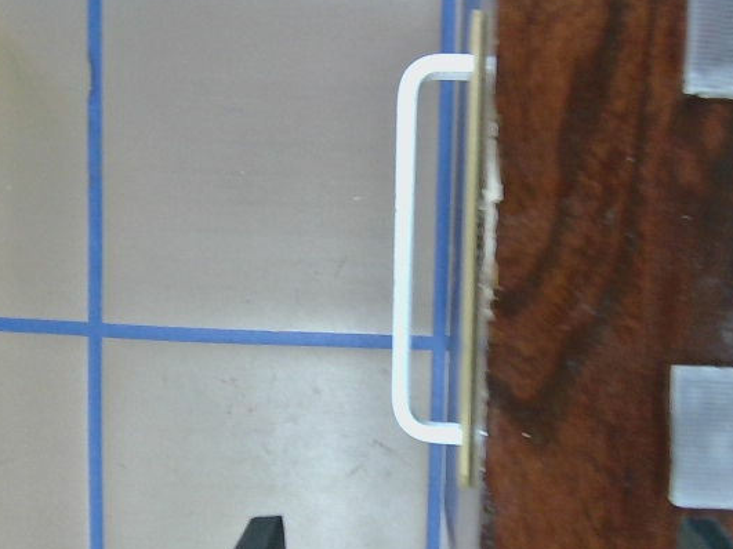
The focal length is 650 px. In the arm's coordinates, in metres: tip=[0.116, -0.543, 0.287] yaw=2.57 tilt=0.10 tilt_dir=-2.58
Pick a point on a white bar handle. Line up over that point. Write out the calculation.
White bar handle: at (436, 66)
Going straight down, the gripper lands at: (431, 333)
Offset right in the picture ≈ -0.001 m
Offset up in the picture ≈ 0.135 m
Picture right, in the arm's axes = (cos(yaw), sin(yaw)) = (cos(2.57), sin(2.57)) = (-0.841, 0.541)
Picture up, in the arm's axes = (-sin(yaw), cos(yaw)) = (-0.541, -0.841)
Move = offset right × picture right + offset up × picture up = -0.001 × (-0.841, 0.541) + 0.135 × (-0.541, -0.841) = (-0.072, -0.114) m
Goal = tip + move = (0.116, -0.543) + (-0.072, -0.114) = (0.044, -0.657) m
Length of the move = √((-0.072)² + (-0.114)²) = 0.135 m
Already lined up (within 0.02 m)? 0.135 ≥ 0.02, so no
